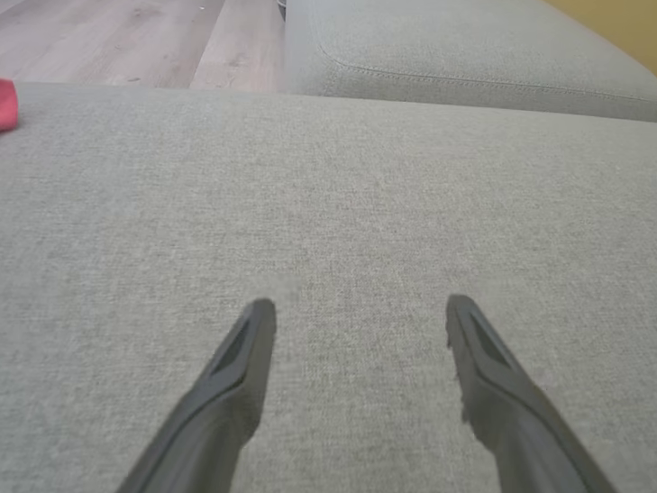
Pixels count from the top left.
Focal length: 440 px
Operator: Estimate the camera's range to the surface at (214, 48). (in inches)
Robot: 61.4 inches.
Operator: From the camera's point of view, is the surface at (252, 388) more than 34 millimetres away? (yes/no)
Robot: Yes.
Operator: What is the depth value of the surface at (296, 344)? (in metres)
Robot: 0.162 metres.
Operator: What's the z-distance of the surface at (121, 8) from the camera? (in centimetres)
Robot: 180.4 centimetres.
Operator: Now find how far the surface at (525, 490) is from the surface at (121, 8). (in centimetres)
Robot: 216.1 centimetres.
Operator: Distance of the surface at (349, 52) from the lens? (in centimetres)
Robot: 58.0 centimetres.
